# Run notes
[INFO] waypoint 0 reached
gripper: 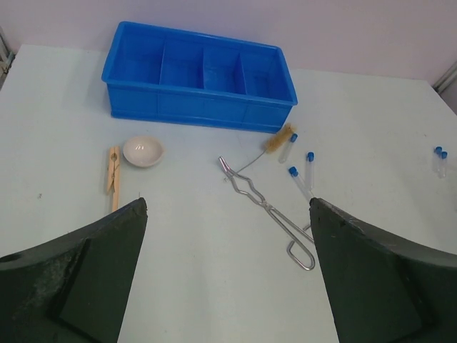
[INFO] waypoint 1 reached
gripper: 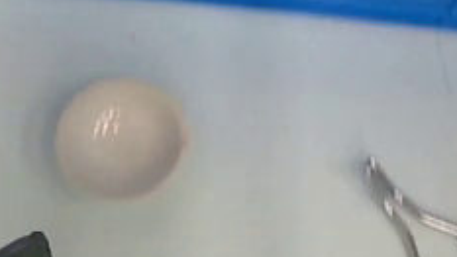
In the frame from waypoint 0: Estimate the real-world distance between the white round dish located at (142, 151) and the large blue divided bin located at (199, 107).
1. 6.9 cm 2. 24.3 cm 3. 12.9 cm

3.

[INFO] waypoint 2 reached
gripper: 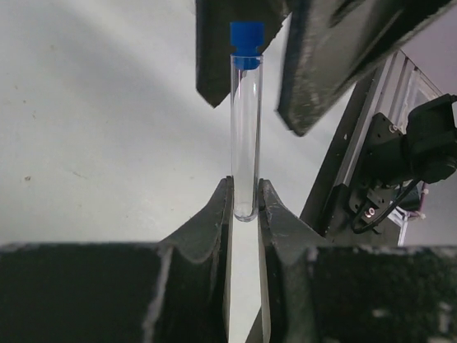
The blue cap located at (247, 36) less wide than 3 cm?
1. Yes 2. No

1.

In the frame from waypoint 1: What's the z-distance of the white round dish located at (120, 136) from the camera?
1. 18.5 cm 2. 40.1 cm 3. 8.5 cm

2.

